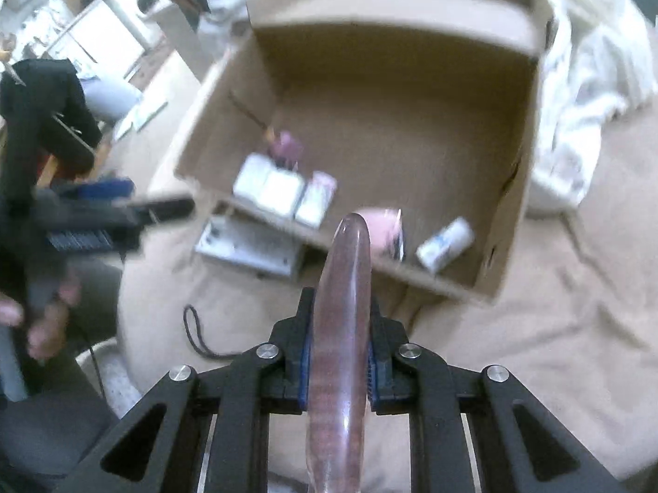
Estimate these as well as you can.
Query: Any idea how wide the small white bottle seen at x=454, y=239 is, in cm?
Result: About 2.6 cm
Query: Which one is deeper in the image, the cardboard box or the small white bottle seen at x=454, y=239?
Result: The cardboard box
